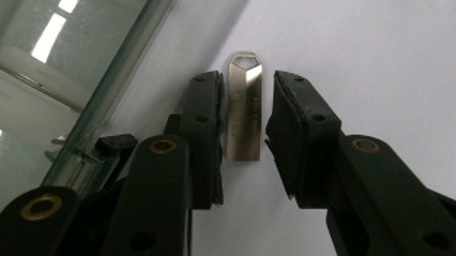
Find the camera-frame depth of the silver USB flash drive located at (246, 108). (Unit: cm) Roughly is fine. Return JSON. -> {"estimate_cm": 10}
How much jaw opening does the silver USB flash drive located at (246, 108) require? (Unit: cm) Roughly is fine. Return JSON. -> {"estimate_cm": 1}
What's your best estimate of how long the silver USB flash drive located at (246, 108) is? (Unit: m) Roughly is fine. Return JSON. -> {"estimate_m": 0.04}
